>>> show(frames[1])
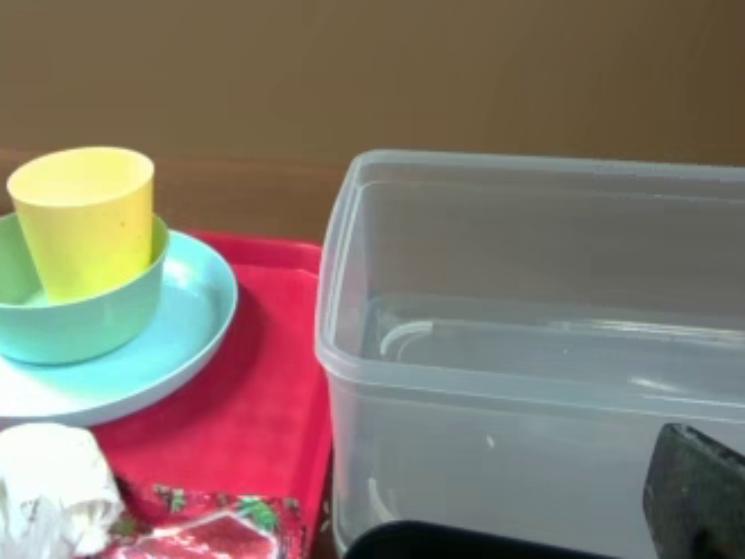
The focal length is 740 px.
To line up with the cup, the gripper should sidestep left.
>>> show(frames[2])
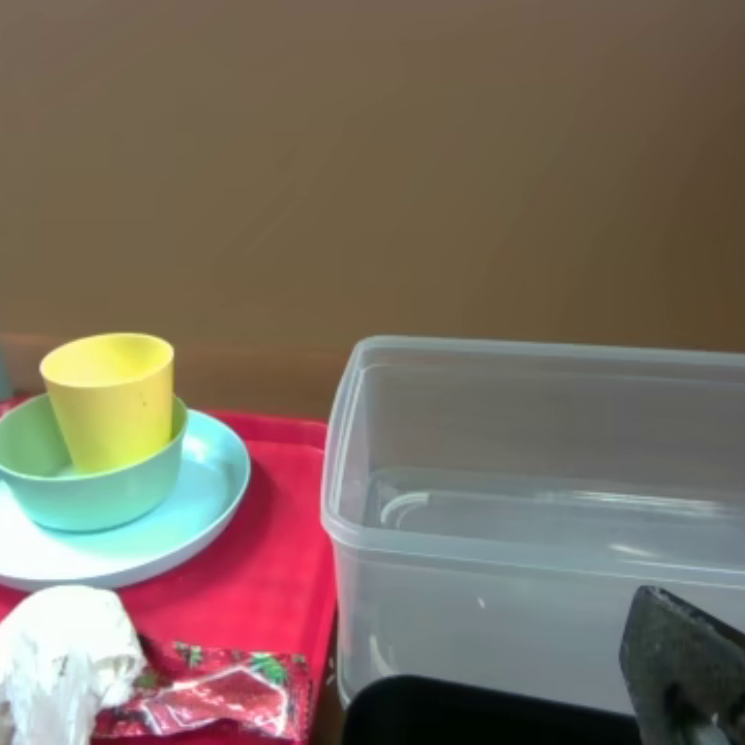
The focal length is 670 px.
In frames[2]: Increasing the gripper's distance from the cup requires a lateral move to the right.
